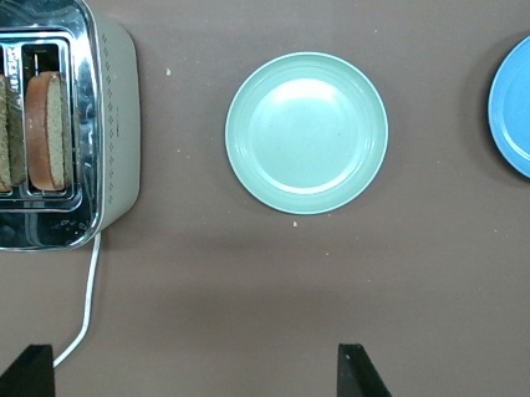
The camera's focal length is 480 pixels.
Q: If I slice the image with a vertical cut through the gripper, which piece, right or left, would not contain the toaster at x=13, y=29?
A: right
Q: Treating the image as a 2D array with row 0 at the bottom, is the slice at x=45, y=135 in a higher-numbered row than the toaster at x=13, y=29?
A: no
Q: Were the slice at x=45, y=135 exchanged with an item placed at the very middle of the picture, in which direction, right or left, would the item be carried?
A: left
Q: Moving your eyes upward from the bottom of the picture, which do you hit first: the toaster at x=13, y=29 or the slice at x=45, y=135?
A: the slice
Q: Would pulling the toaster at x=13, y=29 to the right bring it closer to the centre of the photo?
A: yes
